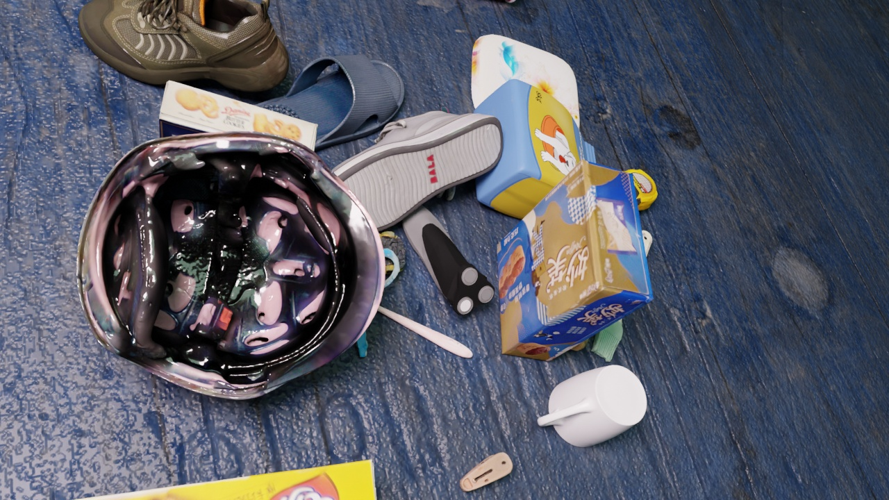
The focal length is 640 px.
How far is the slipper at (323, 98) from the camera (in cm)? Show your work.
Edges: (315, 147), (402, 78)
True size across the line of sight ≈ 13.6 cm
Size in the image = √((402 − 315)² + (147 − 78)²) = 111 px
Distance = focal length × true size ÷ size in the image = 640 × 13.6 ÷ 111 = 78.4 cm
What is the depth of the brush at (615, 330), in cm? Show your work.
Edges: (652, 237), (598, 355)
True size across the line of sight ≈ 17.7 cm
Size in the image = √((652 − 598)² + (355 − 237)²) = 130 px
Distance = focal length × true size ÷ size in the image = 640 × 17.7 ÷ 130 = 87.1 cm
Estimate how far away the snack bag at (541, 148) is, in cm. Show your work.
Edges: (476, 197), (574, 118)
True size across the line of sight ≈ 17.3 cm
Size in the image = √((574 − 476)² + (197 − 118)²) = 126 px
Distance = focal length × true size ÷ size in the image = 640 × 17.3 ÷ 126 = 87.9 cm
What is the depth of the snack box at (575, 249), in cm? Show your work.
Edges: (581, 161), (581, 344)
True size across the line of sight ≈ 20.9 cm
Size in the image = 344 − 161 = 183 px
Distance = focal length × true size ÷ size in the image = 640 × 20.9 ÷ 183 = 73.1 cm
